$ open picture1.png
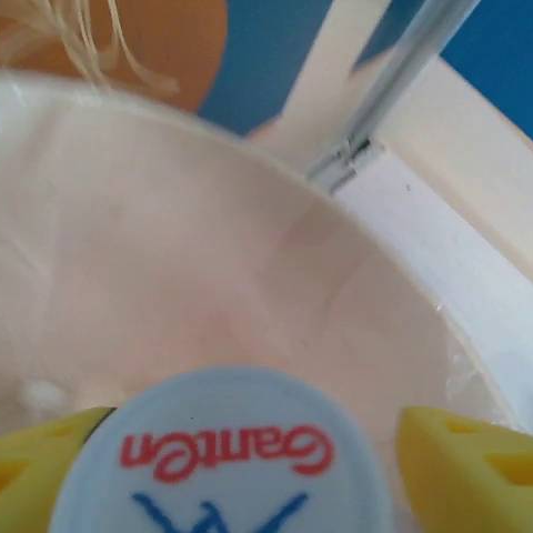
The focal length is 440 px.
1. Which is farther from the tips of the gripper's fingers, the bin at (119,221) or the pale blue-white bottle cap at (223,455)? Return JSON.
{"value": "bin"}
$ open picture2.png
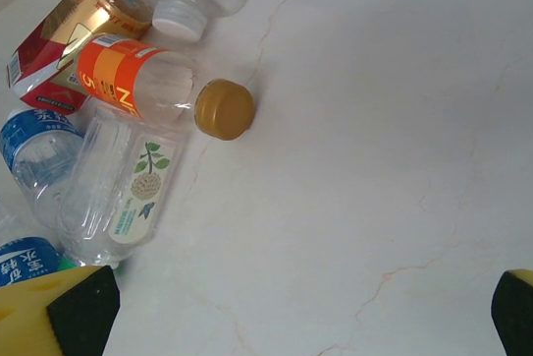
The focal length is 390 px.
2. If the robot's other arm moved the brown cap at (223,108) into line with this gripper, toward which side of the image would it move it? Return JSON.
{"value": "right"}
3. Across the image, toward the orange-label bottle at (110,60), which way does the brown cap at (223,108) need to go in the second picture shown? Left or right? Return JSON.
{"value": "left"}
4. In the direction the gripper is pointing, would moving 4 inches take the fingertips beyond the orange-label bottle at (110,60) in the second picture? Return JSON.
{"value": false}
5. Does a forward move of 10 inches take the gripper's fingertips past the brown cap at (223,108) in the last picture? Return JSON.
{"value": true}
